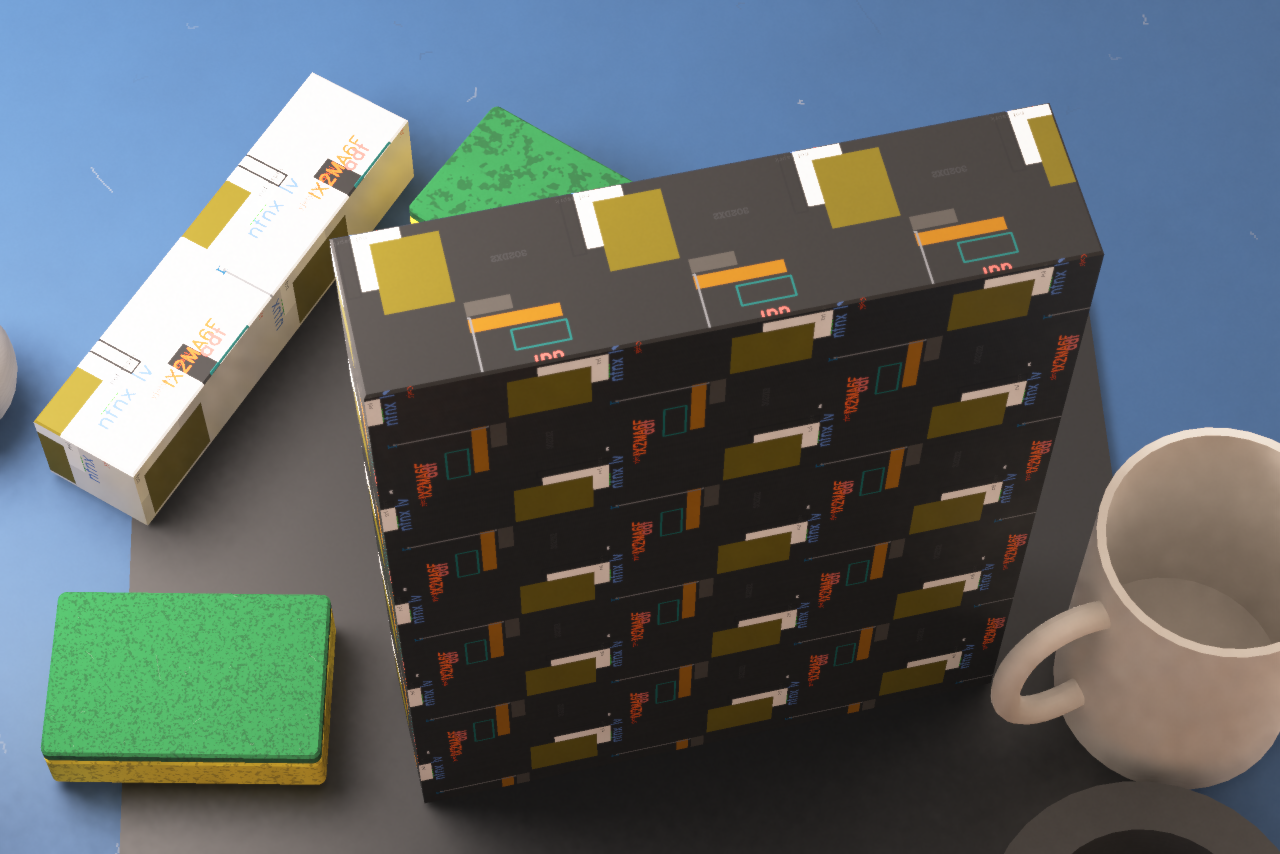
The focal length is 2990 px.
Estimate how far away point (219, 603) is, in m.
1.062
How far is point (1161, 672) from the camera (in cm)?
98.4
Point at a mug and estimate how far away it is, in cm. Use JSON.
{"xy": [1194, 584], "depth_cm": 109.3}
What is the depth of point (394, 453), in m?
0.831
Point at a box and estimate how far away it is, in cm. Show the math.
Location: (713, 441)
Edges: (373, 521), (1067, 390)
Apparent span = √((1067 - 373)² + (521 - 390)²) = 706 px
True span ≈ 20.9 cm
Distance = focal length × true span / apparent span = 2990 × 20.9 / 706 = 88.5 cm
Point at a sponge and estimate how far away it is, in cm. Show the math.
Location: (190, 688)
Edges: (48, 686), (331, 689)
Apparent span = √((331 - 48)² + (689 - 686)²) = 283 px
True span ≈ 9.9 cm
Distance = focal length × true span / apparent span = 2990 × 9.9 / 283 = 104.6 cm
